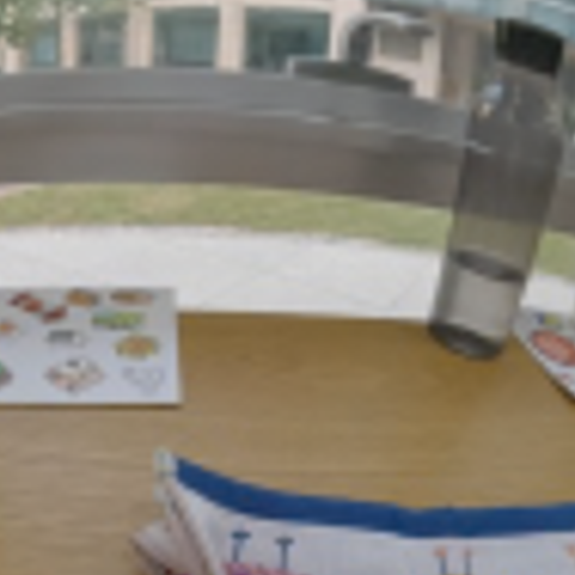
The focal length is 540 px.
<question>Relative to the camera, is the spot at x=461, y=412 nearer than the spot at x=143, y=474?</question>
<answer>No</answer>
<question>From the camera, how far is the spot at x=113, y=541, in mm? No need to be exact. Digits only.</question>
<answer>213</answer>
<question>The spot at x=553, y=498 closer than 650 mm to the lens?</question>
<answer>Yes</answer>
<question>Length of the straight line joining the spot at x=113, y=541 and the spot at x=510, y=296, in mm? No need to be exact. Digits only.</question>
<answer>336</answer>
